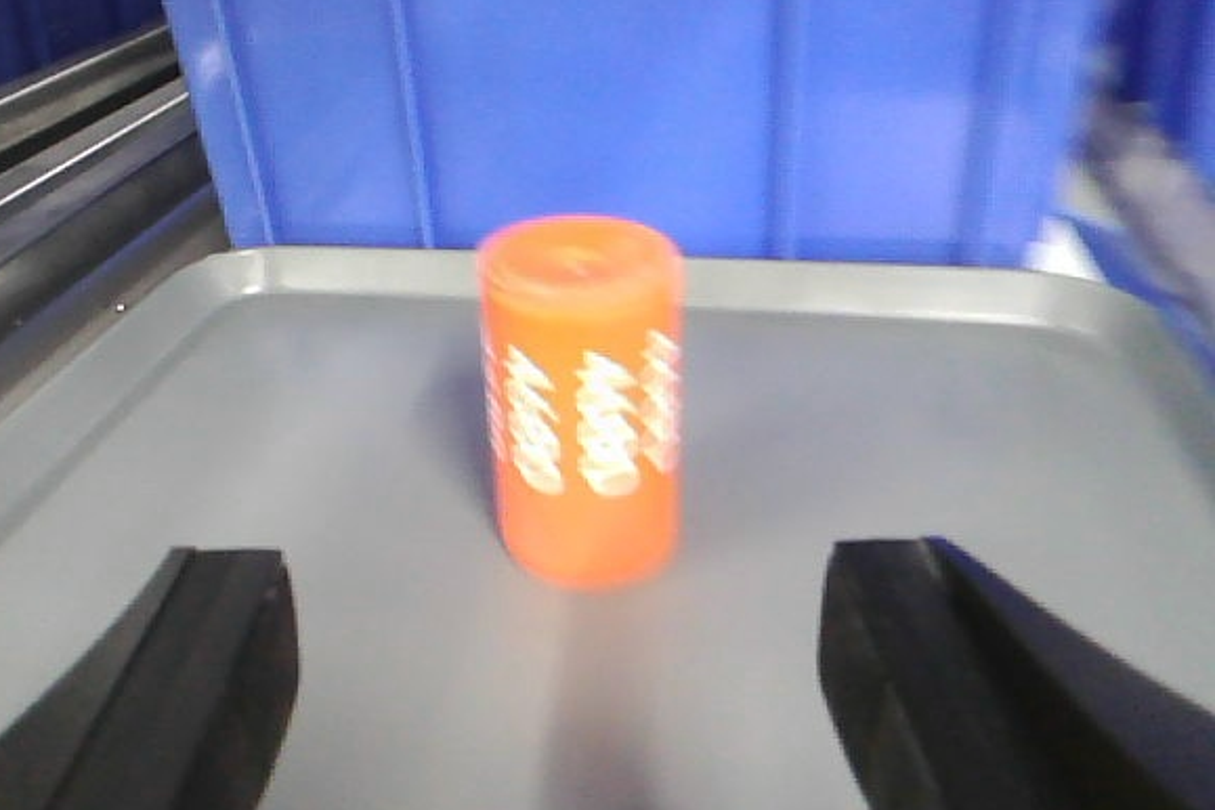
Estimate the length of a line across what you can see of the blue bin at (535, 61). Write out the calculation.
Actual size ≈ 31.8 cm
Endpoints: (181, 61), (1090, 61)
Size in pixels = 1090 - 181 = 909 px
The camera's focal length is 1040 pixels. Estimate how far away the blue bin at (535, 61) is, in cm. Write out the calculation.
Distance = focal length * actual size / size in pixels = 1040 * 31.8 / 909 = 36.4 cm
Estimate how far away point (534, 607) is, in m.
0.26
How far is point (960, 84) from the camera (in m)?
0.35
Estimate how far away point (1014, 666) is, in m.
0.08
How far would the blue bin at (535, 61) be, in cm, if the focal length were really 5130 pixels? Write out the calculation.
Distance = focal length * actual size / size in pixels = 5130 * 31.8 / 909 = 179.5 cm
